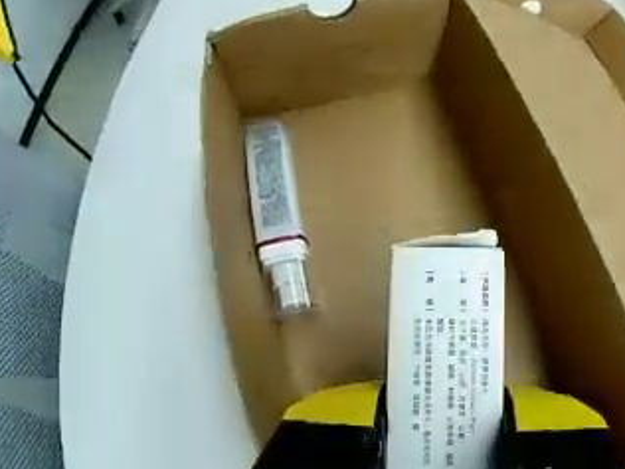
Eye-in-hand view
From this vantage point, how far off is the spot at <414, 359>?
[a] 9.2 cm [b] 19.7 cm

a

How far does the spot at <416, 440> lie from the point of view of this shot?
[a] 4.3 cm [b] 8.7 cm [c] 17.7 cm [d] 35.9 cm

b

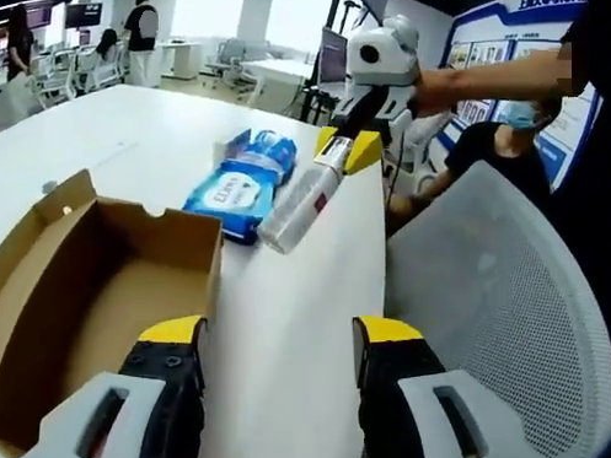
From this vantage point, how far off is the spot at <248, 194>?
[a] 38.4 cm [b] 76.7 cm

a

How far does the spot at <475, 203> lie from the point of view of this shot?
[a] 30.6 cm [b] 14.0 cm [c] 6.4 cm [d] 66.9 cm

a

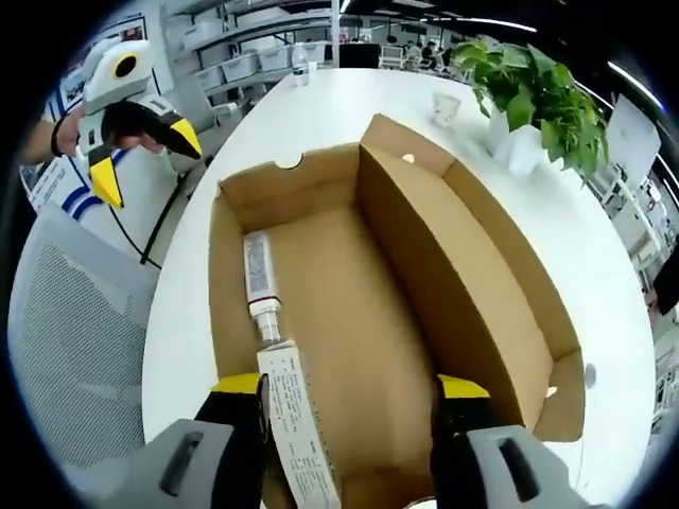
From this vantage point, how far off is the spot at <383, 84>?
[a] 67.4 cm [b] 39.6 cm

a

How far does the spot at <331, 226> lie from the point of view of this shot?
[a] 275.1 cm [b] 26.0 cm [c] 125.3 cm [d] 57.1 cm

b

